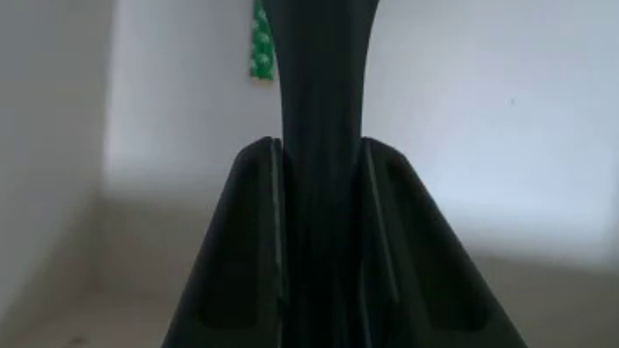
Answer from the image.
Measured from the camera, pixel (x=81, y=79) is 31cm away.
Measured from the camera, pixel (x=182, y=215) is 36cm away.
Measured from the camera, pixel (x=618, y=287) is 34cm away.
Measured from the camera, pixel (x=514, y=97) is 33cm away.
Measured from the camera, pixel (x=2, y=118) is 25cm away.
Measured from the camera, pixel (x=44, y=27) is 27cm away.
